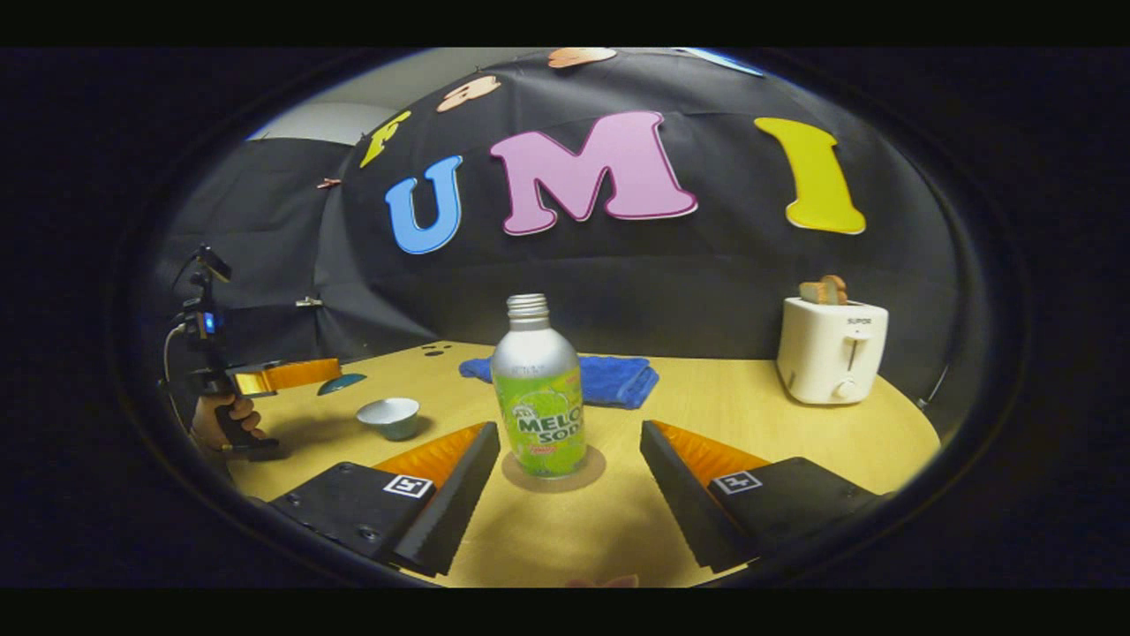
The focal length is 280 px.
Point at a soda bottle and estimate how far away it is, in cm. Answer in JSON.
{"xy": [538, 389], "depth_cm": 17.8}
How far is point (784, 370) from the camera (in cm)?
33.0
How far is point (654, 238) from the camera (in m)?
0.440
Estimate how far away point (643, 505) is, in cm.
17.0
